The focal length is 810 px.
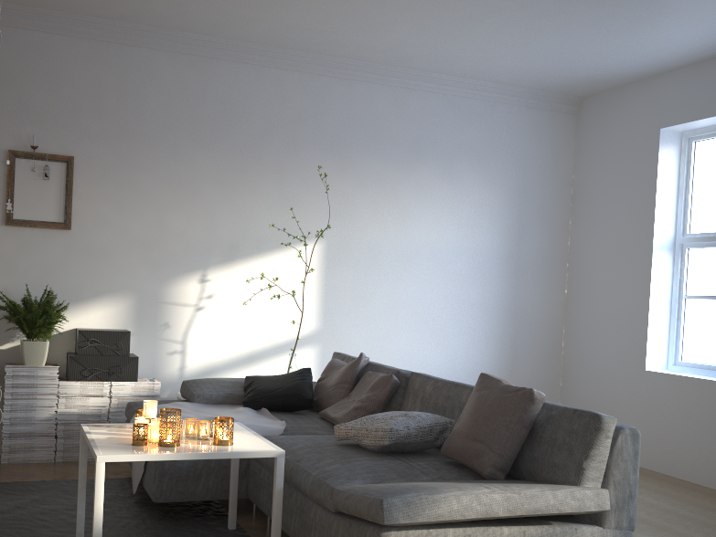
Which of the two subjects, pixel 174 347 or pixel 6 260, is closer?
pixel 6 260

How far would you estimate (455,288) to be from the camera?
6277mm

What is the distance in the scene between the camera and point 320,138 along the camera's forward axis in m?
5.84

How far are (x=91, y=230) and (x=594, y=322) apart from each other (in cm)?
379

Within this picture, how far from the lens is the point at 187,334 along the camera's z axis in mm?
5439

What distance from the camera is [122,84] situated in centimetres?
529

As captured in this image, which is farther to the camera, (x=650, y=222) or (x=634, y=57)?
(x=650, y=222)

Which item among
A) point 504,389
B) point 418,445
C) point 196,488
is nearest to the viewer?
point 504,389

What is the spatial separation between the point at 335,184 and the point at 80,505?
3.13m

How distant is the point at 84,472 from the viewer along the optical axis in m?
3.43

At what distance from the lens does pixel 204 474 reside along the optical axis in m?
3.84

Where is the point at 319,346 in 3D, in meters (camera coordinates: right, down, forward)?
(-0.28, 0.56, 5.82)

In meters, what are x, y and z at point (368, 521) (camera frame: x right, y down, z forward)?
(0.03, 0.86, 2.70)

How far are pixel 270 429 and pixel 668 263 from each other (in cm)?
337

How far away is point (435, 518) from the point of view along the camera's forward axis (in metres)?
2.60

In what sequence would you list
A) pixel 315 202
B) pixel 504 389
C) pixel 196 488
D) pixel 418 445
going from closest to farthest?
pixel 504 389 < pixel 418 445 < pixel 196 488 < pixel 315 202

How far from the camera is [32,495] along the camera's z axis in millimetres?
4064

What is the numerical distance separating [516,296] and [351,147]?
1795 mm

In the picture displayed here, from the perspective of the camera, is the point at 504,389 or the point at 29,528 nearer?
the point at 504,389

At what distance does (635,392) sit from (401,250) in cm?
197

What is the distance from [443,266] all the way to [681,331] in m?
1.76

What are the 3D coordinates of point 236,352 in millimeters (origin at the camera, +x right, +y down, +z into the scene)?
(-844, 580, 5575)

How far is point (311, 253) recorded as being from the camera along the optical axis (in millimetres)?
5801
